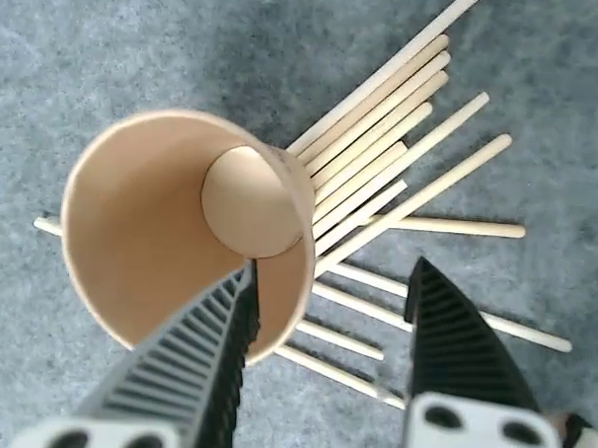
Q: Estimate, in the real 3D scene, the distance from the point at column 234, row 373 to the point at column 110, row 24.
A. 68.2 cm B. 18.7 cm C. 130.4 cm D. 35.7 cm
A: B
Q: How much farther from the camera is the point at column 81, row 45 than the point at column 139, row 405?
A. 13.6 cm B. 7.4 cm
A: A
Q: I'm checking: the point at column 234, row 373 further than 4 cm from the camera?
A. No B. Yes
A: B
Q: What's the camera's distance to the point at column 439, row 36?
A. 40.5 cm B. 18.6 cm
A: B
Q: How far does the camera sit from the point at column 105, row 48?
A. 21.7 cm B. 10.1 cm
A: A
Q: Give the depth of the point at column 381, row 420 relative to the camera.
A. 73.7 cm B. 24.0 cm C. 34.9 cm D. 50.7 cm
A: B
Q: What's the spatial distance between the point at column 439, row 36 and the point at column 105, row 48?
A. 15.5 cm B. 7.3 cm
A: A
